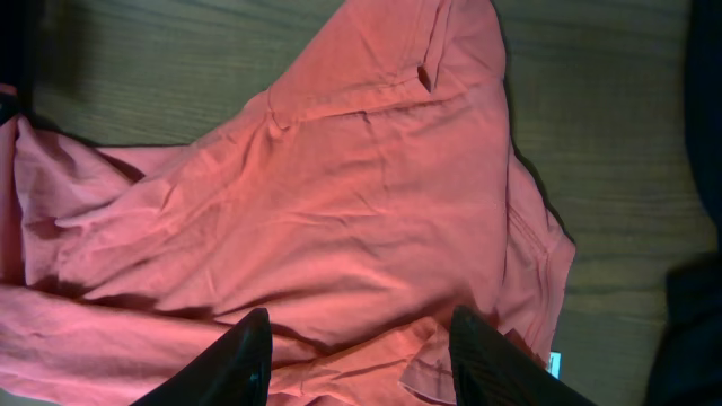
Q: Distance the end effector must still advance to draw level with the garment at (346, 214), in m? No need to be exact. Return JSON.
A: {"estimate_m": 0.21}
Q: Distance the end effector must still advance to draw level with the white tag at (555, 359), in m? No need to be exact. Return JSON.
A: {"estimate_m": 0.14}
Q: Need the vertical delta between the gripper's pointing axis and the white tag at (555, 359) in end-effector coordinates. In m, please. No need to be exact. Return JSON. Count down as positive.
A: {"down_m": 0.16}
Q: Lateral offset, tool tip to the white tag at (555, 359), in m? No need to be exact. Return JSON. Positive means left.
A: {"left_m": -0.15}
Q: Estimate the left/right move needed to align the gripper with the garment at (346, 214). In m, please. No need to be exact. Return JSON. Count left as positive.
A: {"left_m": 0.01}
